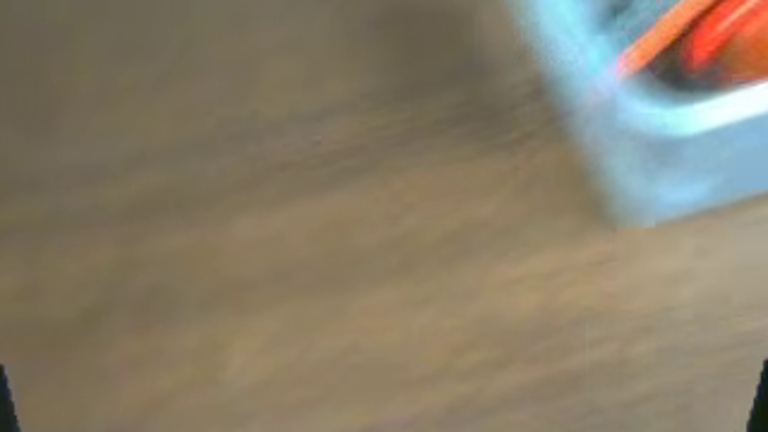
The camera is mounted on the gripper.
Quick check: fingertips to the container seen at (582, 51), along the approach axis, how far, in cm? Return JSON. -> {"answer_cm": 17.4}
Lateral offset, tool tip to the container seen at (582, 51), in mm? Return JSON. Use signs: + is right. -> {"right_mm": 64}
